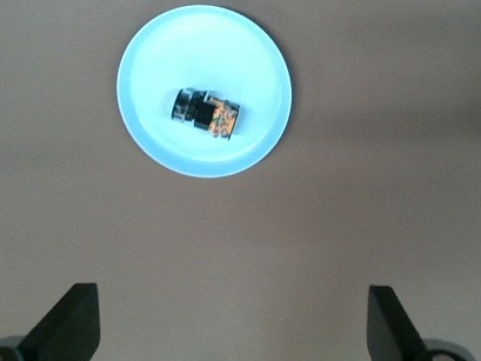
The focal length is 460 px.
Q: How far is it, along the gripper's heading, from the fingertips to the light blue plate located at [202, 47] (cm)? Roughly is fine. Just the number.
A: 33
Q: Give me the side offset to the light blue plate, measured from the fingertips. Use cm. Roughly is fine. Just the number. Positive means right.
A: -5
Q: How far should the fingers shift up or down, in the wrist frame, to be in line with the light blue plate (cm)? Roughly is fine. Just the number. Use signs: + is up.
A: 13
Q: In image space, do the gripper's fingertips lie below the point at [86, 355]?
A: no
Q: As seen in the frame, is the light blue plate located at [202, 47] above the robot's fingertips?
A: yes
